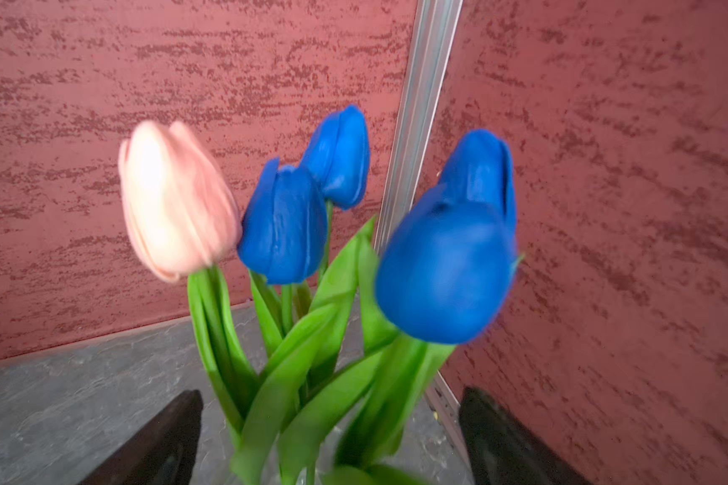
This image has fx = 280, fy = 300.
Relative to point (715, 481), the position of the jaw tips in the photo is higher.
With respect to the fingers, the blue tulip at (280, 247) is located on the left.
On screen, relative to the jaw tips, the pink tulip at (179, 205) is higher.
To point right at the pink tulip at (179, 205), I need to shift 0.044 m to the left and 0.061 m up.
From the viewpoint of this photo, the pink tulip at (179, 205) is 0.084 m away.
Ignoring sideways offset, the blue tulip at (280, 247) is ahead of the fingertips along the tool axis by 0.025 m.
